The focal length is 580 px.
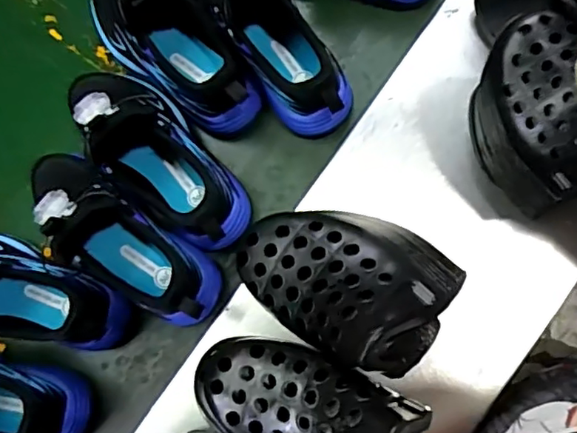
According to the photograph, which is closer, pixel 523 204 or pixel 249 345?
pixel 249 345

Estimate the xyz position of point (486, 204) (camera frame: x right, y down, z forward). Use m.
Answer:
(0.176, -0.010, 0.509)

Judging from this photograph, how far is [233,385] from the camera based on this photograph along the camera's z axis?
1.162ft

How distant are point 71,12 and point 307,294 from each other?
0.443 metres

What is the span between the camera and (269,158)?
0.566 metres

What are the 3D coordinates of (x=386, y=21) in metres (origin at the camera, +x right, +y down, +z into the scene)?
(0.098, -0.194, 0.582)

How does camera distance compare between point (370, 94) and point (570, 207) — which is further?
point (370, 94)

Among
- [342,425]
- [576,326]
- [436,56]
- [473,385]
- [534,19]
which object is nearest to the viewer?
[342,425]

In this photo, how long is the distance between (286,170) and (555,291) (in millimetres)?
268

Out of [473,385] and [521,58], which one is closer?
[521,58]

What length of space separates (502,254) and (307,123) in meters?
0.212

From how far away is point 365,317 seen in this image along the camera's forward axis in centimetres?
32.8

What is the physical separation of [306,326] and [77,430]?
0.287m

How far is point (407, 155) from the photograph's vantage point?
0.528 metres

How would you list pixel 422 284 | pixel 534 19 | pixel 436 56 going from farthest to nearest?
1. pixel 436 56
2. pixel 534 19
3. pixel 422 284

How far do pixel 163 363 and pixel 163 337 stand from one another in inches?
0.99

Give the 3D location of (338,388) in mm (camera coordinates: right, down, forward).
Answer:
(29, 99, 328)

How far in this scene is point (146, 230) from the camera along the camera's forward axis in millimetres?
487

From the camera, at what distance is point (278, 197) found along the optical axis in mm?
552

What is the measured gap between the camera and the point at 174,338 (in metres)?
0.546

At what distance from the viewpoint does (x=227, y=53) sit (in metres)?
0.511

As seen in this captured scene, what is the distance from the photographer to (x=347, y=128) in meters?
0.555

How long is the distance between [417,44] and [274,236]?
270mm
